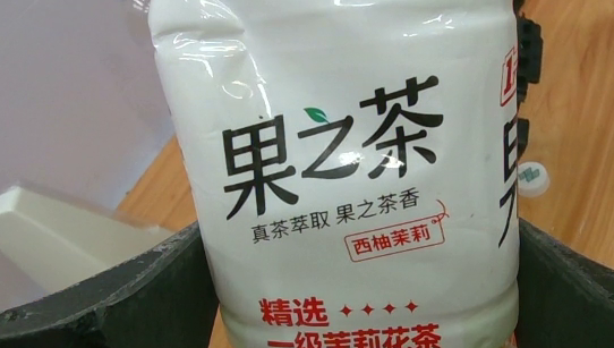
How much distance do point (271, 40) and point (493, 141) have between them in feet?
0.161

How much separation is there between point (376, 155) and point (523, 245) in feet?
0.168

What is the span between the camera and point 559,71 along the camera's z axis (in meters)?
0.456

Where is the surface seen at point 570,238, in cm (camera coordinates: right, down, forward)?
(20.5, 5.1, 35.8)

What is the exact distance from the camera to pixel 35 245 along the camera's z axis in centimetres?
43.1

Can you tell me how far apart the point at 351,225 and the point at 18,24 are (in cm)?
66.3

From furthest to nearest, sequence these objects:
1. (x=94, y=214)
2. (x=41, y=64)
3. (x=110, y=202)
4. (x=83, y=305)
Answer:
1. (x=110, y=202)
2. (x=41, y=64)
3. (x=94, y=214)
4. (x=83, y=305)

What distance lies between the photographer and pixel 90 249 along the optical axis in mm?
448

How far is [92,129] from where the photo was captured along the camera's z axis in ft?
2.324

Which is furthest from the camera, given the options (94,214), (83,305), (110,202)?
(110,202)

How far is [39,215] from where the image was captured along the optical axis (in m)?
0.427

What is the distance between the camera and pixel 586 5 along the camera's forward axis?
0.488m

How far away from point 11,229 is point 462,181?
1.383 ft

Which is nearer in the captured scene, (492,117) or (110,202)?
(492,117)

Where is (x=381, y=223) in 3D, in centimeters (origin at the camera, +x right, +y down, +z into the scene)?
(1.6, 1.0, 10.1)

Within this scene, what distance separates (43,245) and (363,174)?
15.99 inches

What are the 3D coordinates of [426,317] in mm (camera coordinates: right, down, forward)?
(26, 32, 106)

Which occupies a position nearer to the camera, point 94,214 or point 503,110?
point 503,110

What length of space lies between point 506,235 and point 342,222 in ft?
0.122

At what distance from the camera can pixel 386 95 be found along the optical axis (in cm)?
9.5

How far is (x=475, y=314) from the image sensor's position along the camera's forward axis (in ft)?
0.348

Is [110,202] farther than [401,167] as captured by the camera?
Yes

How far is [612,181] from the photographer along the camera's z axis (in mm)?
366
